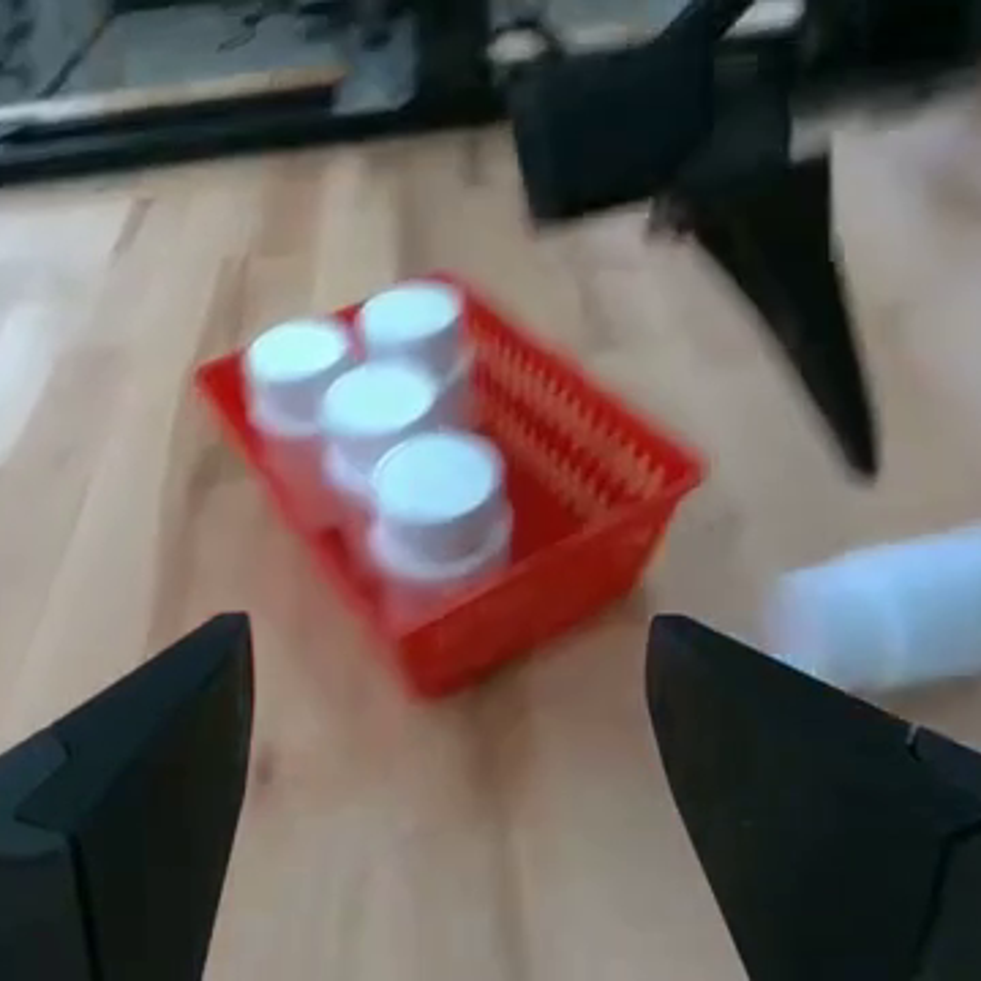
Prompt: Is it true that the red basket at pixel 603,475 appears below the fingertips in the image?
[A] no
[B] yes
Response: A

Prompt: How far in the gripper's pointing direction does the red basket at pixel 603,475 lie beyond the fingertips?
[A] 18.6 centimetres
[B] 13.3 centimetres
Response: A

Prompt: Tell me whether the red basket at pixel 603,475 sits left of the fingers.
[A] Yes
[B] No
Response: B

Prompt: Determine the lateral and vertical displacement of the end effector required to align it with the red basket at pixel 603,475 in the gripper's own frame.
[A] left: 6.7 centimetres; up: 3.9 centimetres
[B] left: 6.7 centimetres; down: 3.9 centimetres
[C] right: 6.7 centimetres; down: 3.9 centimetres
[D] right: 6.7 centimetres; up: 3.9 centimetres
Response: C

